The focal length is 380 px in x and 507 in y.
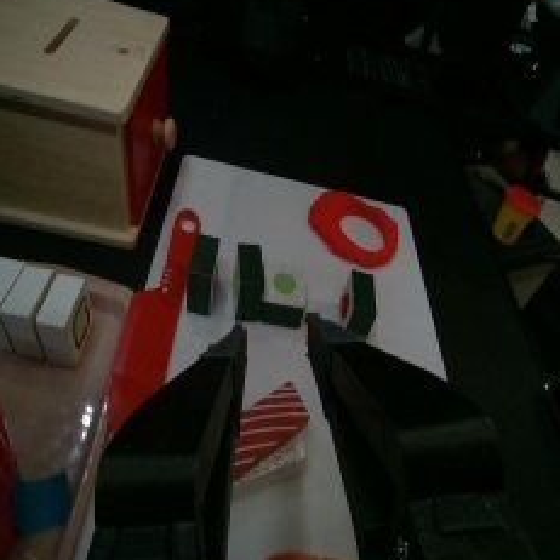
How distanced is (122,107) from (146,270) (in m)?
0.113

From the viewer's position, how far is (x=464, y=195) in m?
0.524

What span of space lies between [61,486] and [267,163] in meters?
0.335

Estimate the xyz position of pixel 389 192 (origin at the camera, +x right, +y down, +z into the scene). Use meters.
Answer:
(0.139, -0.084, 0.489)

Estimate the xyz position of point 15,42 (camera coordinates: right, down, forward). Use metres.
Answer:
(-0.213, -0.144, 0.297)

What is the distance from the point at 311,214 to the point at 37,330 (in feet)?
0.897

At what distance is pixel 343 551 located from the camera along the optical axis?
256mm

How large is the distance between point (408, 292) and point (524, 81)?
490mm

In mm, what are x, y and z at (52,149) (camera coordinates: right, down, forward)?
(-186, -80, 302)

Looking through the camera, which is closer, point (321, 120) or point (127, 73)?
point (127, 73)

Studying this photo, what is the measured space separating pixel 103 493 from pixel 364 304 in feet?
0.914

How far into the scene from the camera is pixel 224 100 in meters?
0.524

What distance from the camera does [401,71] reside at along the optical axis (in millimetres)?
714

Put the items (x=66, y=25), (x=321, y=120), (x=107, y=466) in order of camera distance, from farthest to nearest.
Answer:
(x=321, y=120) → (x=66, y=25) → (x=107, y=466)

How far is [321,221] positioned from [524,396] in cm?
23.3

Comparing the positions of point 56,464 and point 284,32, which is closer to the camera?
point 56,464

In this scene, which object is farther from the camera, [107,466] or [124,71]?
[124,71]

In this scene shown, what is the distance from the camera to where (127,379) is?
27.7 cm

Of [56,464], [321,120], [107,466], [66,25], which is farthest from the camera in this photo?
[321,120]

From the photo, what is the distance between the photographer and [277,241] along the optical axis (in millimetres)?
399

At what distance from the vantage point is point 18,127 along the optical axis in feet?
0.957

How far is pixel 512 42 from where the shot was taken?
2.470 ft

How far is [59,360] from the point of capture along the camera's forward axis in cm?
27.7
